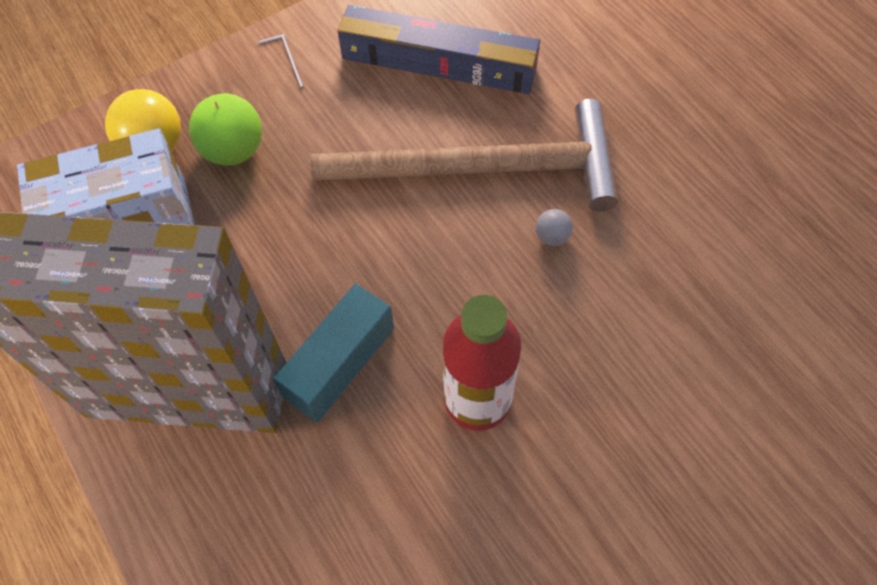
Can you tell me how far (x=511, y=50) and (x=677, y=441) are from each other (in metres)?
0.398

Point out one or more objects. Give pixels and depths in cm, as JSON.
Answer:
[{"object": "box", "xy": [138, 321], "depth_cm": 50.0}]

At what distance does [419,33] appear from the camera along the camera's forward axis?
82.3 centimetres

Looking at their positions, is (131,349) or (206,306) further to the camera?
(131,349)

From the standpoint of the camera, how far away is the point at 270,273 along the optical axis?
75.0cm

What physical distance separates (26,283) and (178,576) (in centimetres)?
26.4

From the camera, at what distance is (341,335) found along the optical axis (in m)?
0.671

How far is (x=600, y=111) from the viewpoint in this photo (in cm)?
79.8

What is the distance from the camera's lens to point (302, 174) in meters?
0.799

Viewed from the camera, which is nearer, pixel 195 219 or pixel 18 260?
pixel 18 260

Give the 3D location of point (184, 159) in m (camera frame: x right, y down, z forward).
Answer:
(-0.244, -0.128, 0.809)

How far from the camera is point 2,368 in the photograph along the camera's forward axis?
1693mm

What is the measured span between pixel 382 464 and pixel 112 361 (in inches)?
8.76

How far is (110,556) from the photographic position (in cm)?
152.2

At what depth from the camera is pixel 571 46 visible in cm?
86.6

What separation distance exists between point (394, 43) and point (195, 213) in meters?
0.254

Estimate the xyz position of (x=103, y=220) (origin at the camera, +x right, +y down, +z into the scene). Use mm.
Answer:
(-204, -44, 512)

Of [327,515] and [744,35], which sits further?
[744,35]
